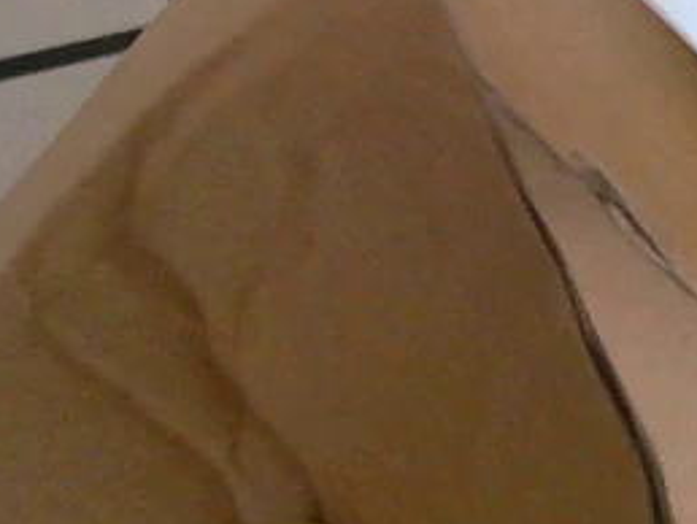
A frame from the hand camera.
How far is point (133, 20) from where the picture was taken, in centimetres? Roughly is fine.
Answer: 21 centimetres.
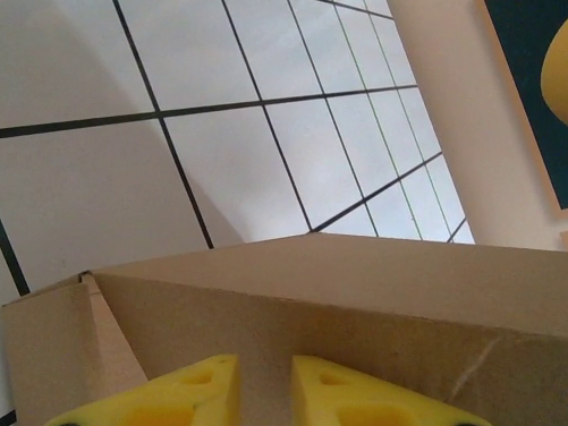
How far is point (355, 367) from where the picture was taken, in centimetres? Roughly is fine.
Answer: 8 centimetres.
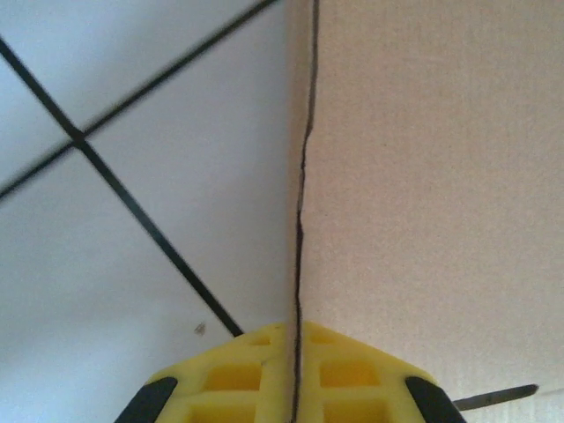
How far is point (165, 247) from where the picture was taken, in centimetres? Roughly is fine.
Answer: 12 centimetres.
